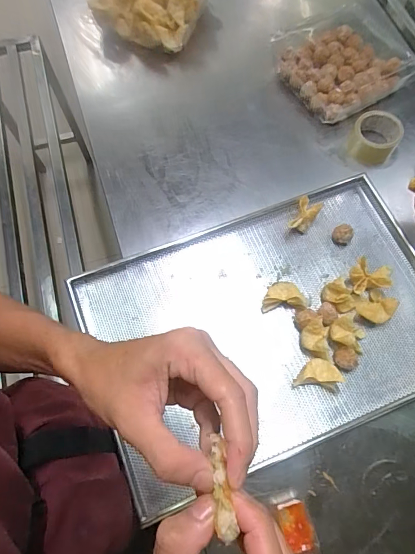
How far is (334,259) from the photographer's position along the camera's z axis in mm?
724

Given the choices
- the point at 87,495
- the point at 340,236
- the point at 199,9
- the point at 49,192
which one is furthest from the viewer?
the point at 49,192

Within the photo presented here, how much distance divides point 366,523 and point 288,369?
0.255 metres

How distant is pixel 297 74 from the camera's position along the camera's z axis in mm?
862

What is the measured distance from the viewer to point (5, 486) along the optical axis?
309mm

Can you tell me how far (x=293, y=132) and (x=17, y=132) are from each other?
3.901 feet

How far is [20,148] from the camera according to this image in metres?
1.548

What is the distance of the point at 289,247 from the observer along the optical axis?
0.735 metres

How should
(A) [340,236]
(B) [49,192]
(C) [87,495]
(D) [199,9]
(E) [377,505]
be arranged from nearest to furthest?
(C) [87,495] < (E) [377,505] < (A) [340,236] < (D) [199,9] < (B) [49,192]

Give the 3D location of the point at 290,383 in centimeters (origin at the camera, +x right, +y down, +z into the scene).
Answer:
(14.4, 18.4, 65.9)

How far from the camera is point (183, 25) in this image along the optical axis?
887 mm

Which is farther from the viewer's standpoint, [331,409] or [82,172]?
[82,172]

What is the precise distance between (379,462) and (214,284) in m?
0.402

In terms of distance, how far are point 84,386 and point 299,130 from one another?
781mm

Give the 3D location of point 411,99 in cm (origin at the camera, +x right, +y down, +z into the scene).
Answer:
(48.5, -42.4, 90.6)

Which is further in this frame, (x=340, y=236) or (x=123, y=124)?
(x=123, y=124)

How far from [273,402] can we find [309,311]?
17.2cm

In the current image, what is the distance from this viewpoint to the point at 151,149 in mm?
829

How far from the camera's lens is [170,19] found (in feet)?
2.868

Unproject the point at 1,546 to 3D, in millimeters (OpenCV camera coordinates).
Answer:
(-156, 205, 289)

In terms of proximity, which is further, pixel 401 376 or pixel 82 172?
pixel 82 172

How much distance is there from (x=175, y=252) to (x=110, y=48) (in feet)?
1.945

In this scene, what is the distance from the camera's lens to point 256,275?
720mm
